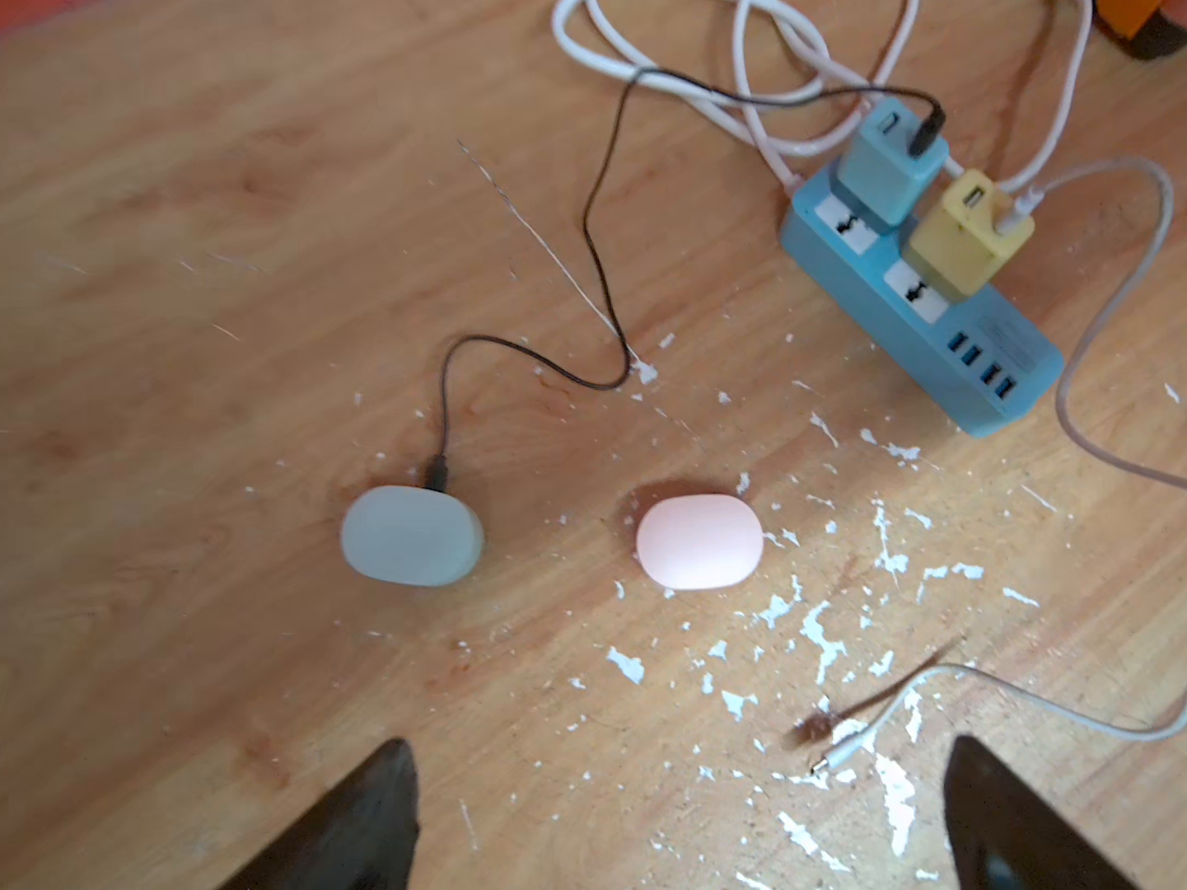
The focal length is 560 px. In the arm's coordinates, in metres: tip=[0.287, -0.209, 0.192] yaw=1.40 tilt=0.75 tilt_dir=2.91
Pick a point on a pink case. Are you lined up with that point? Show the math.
Pink case: at (697, 540)
Going straight down, the gripper lands at: (656, 672)
Error right in the image ≈ 0.018 m
Error up in the image ≈ 0.056 m
Image right, in the arm's axes = (cos(yaw), sin(yaw)) = (cos(1.40), sin(1.40)) = (0.170, 0.985)
Image up, in the arm's axes = (-sin(yaw), cos(yaw)) = (-0.985, 0.170)
Move = error right × image right + error up × image up = 0.018 × (0.170, 0.985) + 0.056 × (-0.985, 0.170) = (-0.052, 0.027) m
Goal = tip + move = (0.287, -0.209) + (-0.052, 0.027) = (0.235, -0.182) m
Length of the move = √((-0.052)² + 0.027²) = 0.059 m
Lined up (within 0.02 m)? 0.059 ≥ 0.02, so no
